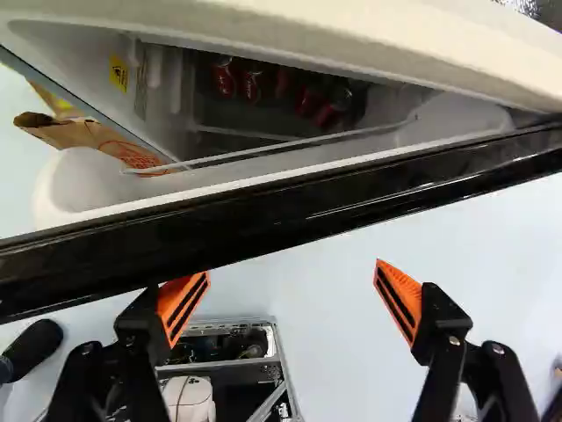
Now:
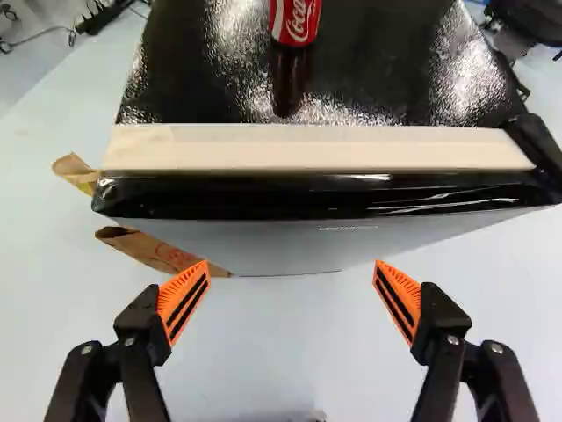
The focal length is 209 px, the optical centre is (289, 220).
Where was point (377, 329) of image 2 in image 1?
[336, 257]
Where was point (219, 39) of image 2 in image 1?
out of view
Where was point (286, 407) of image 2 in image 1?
[244, 311]
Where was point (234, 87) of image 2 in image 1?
out of view
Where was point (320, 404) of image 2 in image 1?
[274, 311]
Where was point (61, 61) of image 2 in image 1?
out of view
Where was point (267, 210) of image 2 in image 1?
moved
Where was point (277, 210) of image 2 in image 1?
moved
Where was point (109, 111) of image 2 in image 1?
out of view
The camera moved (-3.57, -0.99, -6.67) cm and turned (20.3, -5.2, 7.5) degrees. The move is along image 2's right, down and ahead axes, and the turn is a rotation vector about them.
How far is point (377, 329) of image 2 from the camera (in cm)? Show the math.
Same point in image 1: (336, 257)
Lens distortion: small
Without the rotation = (336, 257) rotated by (-20.3, 5.2, -7.5) degrees = (375, 335)
Shift in y = 335 − 329 = 6 px, too small to triangulate
Depth ≈ 89.3 cm
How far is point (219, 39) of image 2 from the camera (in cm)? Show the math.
Same point in image 1: out of view, so can't triangulate
Depth ≈ 24.2 cm
